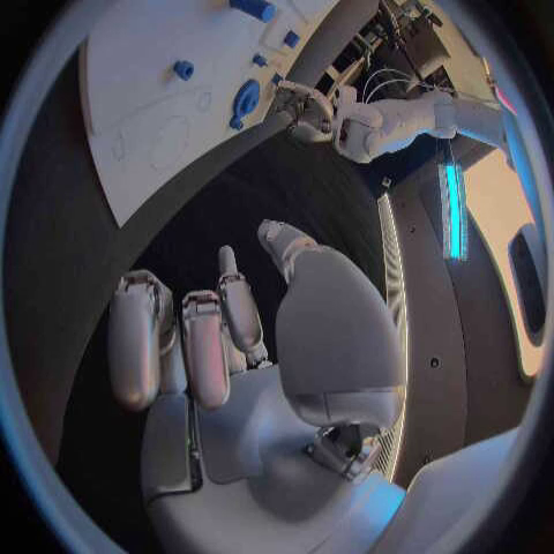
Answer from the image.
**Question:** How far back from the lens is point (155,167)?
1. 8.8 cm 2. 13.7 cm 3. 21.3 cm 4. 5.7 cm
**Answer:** 2.

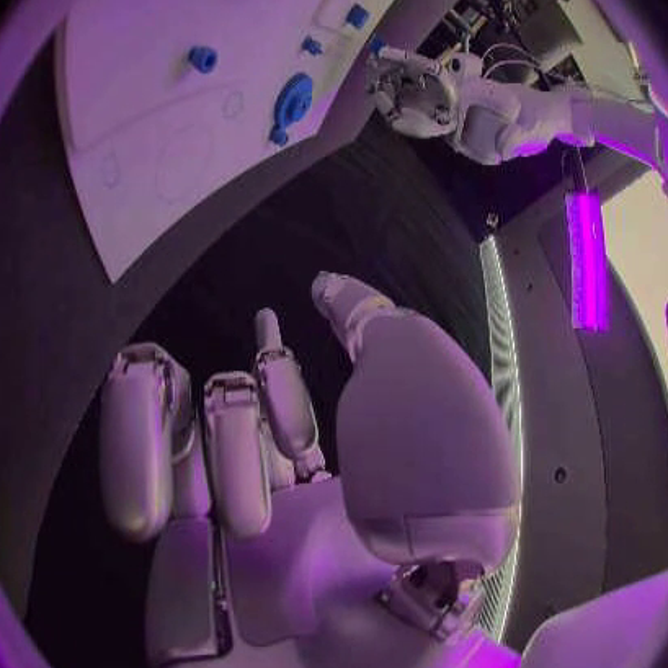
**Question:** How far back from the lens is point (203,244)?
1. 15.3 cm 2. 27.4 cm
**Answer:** 2.

